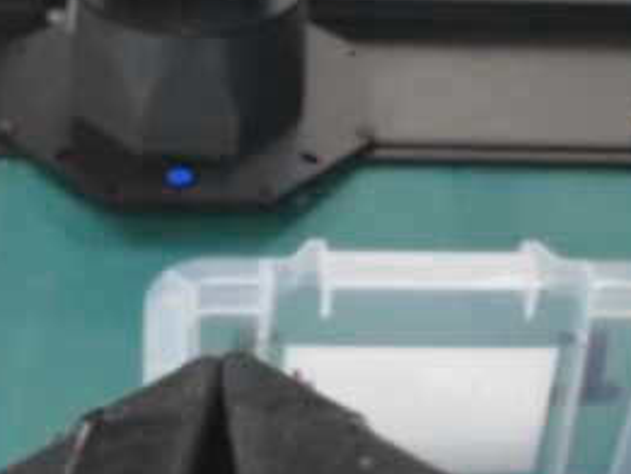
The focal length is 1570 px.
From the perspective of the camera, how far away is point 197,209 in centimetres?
70.7

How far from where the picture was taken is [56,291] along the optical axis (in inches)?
26.52

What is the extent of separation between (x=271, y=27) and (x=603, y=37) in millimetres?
233

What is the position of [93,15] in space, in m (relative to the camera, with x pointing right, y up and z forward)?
(-0.098, 0.098, 0.696)

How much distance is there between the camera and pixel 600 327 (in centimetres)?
52.4

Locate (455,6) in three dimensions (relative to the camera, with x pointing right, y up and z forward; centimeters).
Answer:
(7.5, 12.5, 86.5)

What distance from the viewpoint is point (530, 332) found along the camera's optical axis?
52.7 centimetres

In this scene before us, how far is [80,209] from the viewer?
0.718 meters

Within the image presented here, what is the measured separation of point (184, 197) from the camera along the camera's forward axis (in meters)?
0.701

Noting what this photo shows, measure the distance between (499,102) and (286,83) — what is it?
134mm

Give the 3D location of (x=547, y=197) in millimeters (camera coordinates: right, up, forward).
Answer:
(107, 18, 738)

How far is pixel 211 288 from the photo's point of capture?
19.40 inches

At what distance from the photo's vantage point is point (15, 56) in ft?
2.619

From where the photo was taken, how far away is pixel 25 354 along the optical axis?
2.108 feet
